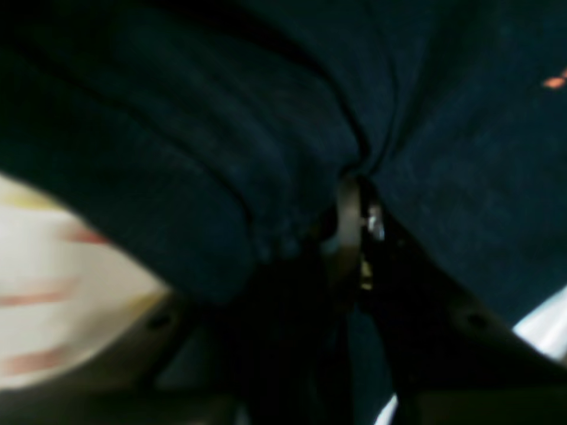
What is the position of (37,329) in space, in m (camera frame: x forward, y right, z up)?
(0.113, -0.079, -0.038)

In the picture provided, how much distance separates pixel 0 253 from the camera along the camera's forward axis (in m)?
0.10

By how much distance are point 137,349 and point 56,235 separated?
66 mm

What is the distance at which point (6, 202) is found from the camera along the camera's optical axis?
0.330 feet

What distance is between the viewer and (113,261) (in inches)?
4.43

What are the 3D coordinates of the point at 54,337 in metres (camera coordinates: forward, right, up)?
(0.114, -0.075, -0.041)

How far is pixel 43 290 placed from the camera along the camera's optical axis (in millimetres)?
110

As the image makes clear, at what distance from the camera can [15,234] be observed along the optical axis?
10.4 cm

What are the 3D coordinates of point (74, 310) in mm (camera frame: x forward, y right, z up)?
(114, -68, -33)

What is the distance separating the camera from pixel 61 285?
111 mm

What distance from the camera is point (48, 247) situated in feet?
0.35

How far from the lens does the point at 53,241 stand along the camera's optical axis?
0.11 m

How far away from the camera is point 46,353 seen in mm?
115

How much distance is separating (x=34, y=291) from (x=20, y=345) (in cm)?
1.9
